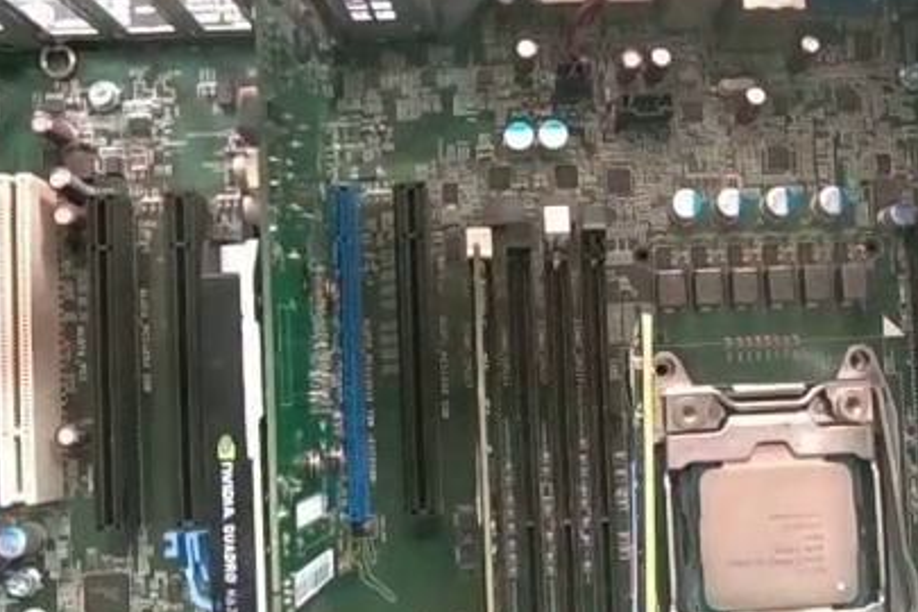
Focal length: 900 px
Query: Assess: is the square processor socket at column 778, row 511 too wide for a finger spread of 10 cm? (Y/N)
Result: N
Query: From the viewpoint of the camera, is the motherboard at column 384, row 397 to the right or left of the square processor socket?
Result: left
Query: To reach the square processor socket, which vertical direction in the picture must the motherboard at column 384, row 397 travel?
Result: down
